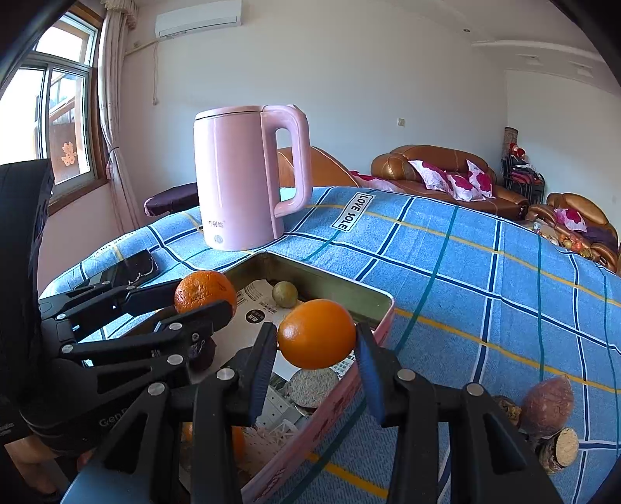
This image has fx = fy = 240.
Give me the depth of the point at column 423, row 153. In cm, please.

~220.1 cm.

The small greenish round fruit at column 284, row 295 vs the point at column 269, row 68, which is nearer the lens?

The small greenish round fruit at column 284, row 295.

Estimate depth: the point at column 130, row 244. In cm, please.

~32.3 cm.

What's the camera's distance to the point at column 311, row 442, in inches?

~4.2 in.

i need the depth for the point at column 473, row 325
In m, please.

~0.195 m.

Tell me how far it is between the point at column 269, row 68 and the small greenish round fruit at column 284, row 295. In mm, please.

~2326 mm.

